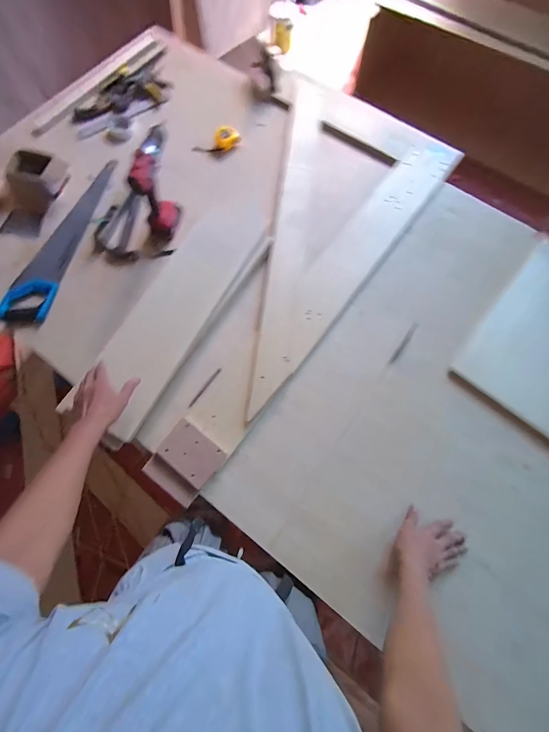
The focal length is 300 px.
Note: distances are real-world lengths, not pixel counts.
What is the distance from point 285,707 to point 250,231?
93.4cm

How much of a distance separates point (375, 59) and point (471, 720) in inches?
112.94

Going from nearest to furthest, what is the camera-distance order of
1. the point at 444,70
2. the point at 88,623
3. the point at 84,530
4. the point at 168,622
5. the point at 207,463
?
1. the point at 88,623
2. the point at 168,622
3. the point at 207,463
4. the point at 84,530
5. the point at 444,70

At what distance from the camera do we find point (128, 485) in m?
1.324

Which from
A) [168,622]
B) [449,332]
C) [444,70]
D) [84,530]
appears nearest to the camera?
[168,622]

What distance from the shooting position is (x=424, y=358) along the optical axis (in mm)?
821

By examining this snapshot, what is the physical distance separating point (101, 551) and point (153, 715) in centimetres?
135.3

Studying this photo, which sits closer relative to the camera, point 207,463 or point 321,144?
point 207,463

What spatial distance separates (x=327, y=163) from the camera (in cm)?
95.6

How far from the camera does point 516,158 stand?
1.413 metres

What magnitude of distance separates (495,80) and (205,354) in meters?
1.858

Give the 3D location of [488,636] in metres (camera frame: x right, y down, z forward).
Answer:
(0.671, 0.850, 0.952)

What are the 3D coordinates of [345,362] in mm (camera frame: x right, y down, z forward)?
(191, -11, 813)

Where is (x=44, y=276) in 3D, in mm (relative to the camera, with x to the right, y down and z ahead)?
(-670, -260, 885)

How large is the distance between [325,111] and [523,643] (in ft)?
5.658

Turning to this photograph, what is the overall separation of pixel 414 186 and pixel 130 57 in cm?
109.1

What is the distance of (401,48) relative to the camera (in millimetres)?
1588

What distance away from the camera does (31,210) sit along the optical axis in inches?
40.51

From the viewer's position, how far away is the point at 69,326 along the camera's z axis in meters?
0.838

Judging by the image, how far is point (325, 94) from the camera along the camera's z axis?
1.004 meters

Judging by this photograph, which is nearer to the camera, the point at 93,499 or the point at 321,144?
the point at 321,144

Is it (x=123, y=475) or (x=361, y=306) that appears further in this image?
(x=123, y=475)

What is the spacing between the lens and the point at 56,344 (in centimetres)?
83.3
